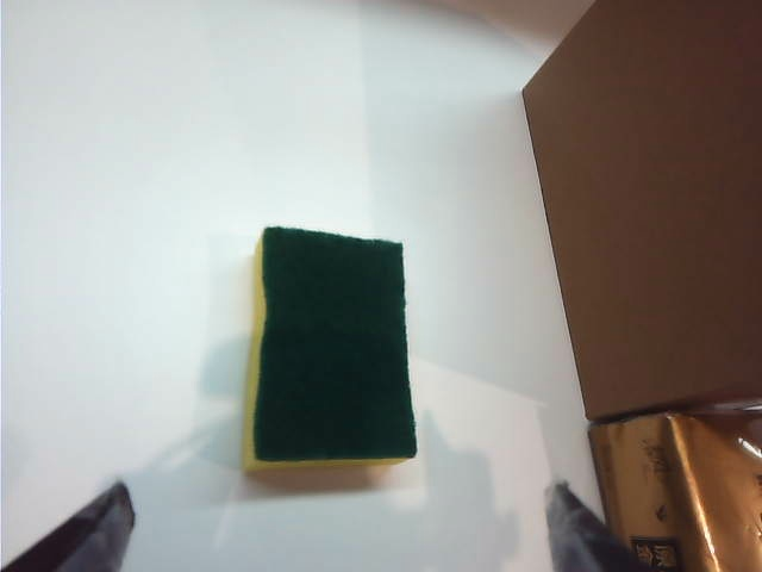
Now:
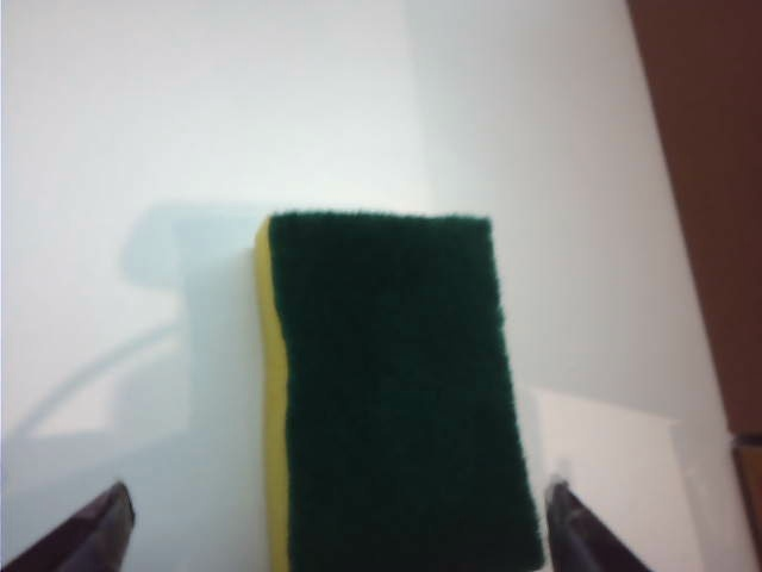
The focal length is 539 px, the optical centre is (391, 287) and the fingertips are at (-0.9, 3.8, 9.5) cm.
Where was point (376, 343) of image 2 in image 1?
[320, 308]
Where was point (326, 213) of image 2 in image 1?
[298, 229]
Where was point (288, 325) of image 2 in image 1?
[268, 289]
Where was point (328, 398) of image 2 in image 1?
[287, 335]
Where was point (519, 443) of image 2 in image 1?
[408, 379]
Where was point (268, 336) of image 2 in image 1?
[258, 305]
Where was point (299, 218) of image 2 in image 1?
[282, 230]
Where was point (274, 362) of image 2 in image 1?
[258, 315]
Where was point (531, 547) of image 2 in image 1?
[408, 443]
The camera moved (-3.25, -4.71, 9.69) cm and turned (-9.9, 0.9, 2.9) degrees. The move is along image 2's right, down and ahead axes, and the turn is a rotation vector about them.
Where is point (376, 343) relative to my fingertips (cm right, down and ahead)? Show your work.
Same point in image 1: (320, 308)
Lens distortion: small
With the camera's turn undone = (320, 308) rotated by (9.9, -0.9, -2.9) degrees = (310, 218)
Parallax in y = 218 - 343 = -125 px
Pixels from centre = 218 - 287 = -69 px
Depth = (focal length * move down - pixels from centre * move ahead) / parallax = (539 * (-4.71) - (-69) * 9.69) / (-125) = (-2538.69 - (-668.61)) / (-125) = -1870.08 / (-125) = 15.0 cm
Right of the camera = (x - centre x) * depth / focal length = (376 - 391) * 15.0 / 539 = -0.4 cm
Down from the camera = (y - centre y) * depth / focal length = (343 - 287) * 15.0 / 539 = 1.6 cm
Offset = (right, down, depth) - fingertips = (-0.4, 1.6, 15.0) - (-0.9, 3.8, 9.5) = (0.5, -2.2, 5.5) cm
Is that point where the fingertips would close? no
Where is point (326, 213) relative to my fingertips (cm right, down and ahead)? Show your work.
Same point in image 1: (298, 229)
Lens distortion: small
With the camera's turn undone = (298, 229) rotated by (9.9, -0.9, -2.9) degrees = (281, 137)
Parallax in y = 137 - 213 = -76 px
Pixels from centre = 137 - 287 = -150 px
Depth = (focal length * move down - pixels from centre * move ahead) / parallax = (539 * (-4.71) - (-150) * 9.69) / (-76) = (-2538.69 - (-1453.5)) / (-76) = -1085.19 / (-76) = 14.3 cm
Right of the camera = (x - centre x) * depth / focal length = (326 - 391) * 14.3 / 539 = -1.7 cm
Down from the camera = (y - centre y) * depth / focal length = (213 - 287) * 14.3 / 539 = -2.0 cm
Offset = (right, down, depth) - fingertips = (-1.7, -2.0, 14.3) - (-0.9, 3.8, 9.5) = (-0.8, -5.8, 4.8) cm
Is that point where the fingertips would close? no
